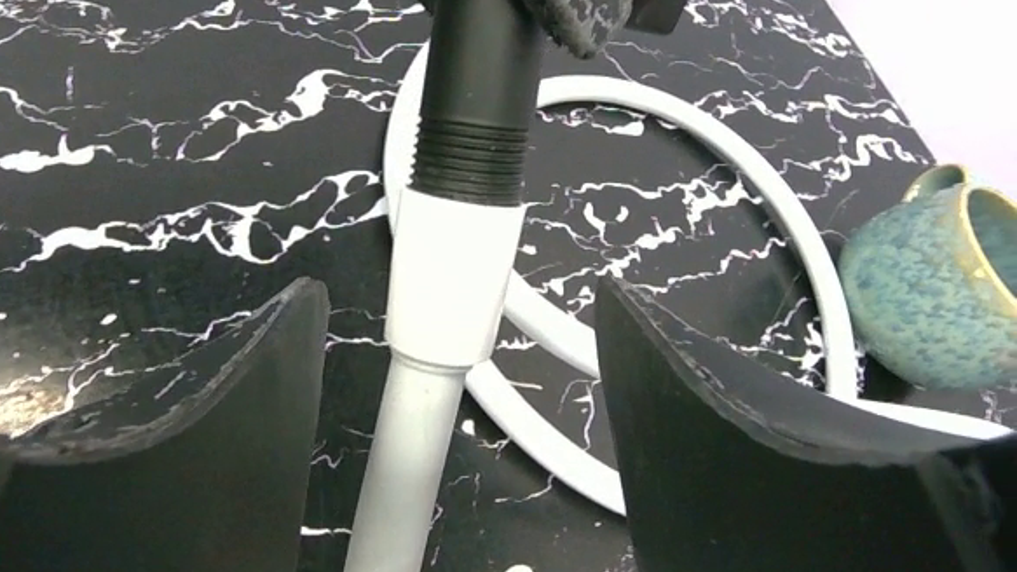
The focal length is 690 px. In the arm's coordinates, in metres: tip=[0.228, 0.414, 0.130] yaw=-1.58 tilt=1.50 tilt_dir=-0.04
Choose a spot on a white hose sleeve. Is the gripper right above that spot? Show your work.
White hose sleeve: at (445, 279)
Where the gripper would land: (457, 288)
Error right in the image ~ -0.015 m
Error up in the image ~ -0.015 m
Image right, in the arm's axes = (cos(yaw), sin(yaw)) = (cos(-1.58), sin(-1.58)) = (-0.009, -1.000)
Image up, in the arm's axes = (-sin(yaw), cos(yaw)) = (1.000, -0.009)
Move = error right * image right + error up * image up = -0.015 * (-0.009, -1.000) + (-0.015) * (1.000, -0.009) = (-0.015, 0.015) m
Goal = tip + move = (0.228, 0.414) + (-0.015, 0.015) = (0.213, 0.429) m
Length of the move = sqrt((-0.015)**2 + 0.015**2) = 0.021 m
Lined up (within 0.02 m)? 0.021 >= 0.02, so no
